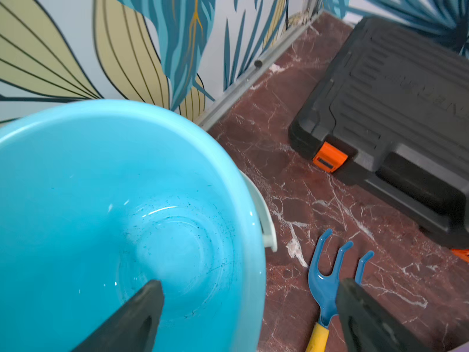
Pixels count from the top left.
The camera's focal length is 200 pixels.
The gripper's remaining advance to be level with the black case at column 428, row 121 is 218 mm.
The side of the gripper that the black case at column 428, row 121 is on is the right.
